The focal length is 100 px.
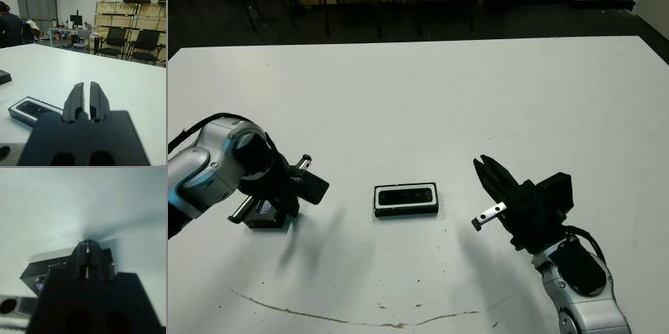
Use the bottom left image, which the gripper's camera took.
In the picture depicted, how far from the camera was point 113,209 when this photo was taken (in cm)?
9.5

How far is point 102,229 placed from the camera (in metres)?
0.107

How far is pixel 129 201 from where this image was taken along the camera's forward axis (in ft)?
0.296

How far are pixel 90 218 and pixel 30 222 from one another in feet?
0.201

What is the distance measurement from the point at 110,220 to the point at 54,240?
0.065 metres

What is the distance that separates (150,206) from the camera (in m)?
0.091

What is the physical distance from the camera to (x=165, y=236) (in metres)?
0.108

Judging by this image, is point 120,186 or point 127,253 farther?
point 127,253

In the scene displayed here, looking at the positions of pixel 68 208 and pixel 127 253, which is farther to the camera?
pixel 127 253

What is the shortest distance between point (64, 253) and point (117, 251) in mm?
65

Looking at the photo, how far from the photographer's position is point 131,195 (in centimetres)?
8.7

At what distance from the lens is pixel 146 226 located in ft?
0.339

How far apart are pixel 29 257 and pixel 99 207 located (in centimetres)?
10.3

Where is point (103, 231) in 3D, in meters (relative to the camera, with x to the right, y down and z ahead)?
(0.022, -0.021, 0.108)

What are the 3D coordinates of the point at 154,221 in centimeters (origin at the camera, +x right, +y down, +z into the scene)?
(7.1, -3.0, 9.9)

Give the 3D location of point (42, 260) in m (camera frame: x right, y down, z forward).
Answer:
(-0.052, 0.012, 0.134)

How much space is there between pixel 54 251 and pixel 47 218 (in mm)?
41

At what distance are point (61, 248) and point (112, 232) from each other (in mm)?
61

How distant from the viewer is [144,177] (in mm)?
79

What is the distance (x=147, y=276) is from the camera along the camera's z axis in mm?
146
